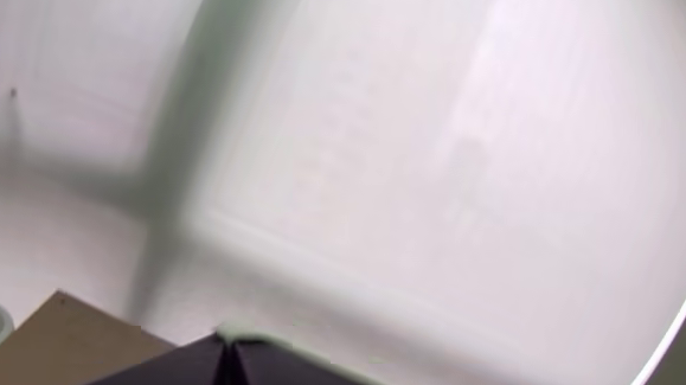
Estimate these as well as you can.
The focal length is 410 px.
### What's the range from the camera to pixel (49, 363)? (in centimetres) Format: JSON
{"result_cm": 39.1}

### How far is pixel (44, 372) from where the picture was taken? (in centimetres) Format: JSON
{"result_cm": 37.2}

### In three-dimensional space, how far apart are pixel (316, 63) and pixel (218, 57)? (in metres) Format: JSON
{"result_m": 0.141}

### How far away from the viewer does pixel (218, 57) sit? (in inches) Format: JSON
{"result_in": 21.6}

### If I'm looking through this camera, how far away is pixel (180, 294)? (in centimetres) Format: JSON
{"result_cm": 63.2}

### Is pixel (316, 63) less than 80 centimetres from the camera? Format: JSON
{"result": true}

